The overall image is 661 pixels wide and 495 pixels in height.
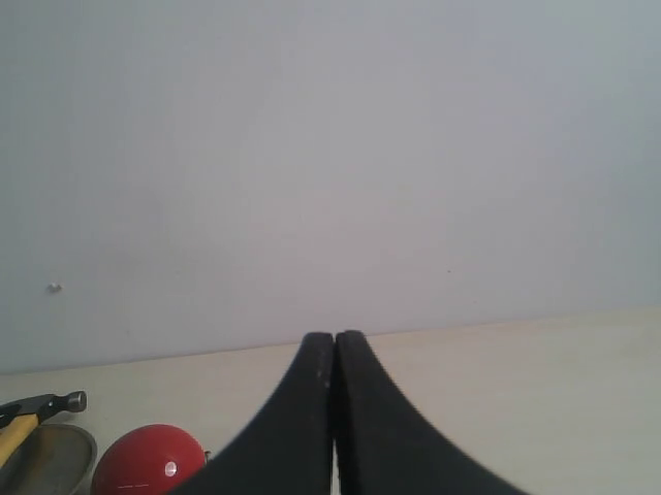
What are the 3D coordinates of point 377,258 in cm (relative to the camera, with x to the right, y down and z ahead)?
(6.5, 4.0, 68.3)

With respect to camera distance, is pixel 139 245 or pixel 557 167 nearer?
pixel 557 167

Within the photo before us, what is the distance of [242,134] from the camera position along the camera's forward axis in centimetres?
64.9

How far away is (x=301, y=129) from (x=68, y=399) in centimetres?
43.0

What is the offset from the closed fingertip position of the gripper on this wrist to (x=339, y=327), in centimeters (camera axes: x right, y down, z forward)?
(1.2, 10.6, 59.6)

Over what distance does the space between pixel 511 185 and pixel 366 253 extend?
20.4 centimetres

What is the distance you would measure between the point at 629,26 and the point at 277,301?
545 millimetres

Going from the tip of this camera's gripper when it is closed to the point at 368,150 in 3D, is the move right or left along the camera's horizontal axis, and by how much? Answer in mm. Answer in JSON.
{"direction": "right", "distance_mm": 47}

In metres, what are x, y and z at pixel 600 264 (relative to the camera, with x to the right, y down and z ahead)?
(0.350, 0.047, 0.663)

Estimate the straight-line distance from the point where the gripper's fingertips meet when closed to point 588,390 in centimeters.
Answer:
50.3

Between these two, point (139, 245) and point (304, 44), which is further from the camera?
point (139, 245)

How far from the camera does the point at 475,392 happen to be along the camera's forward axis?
21.69 inches

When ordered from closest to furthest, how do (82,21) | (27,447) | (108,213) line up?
(27,447) → (82,21) → (108,213)

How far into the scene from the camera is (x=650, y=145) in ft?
2.029

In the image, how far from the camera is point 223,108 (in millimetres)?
641

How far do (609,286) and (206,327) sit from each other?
1.804ft

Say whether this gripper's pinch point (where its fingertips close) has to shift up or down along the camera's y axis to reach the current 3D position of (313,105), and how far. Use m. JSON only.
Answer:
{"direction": "up", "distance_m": 0.186}

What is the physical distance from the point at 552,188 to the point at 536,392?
9.95 inches

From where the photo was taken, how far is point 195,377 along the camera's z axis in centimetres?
67.6

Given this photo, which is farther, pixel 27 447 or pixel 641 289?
pixel 641 289

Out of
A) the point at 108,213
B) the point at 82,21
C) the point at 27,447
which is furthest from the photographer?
the point at 108,213

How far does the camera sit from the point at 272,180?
2.178 feet

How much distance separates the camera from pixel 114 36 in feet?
2.043

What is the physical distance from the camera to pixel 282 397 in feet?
0.283

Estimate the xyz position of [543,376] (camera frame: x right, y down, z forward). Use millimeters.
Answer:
(234, 163, 561)

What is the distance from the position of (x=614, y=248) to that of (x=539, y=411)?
0.268 metres

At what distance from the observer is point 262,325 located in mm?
723
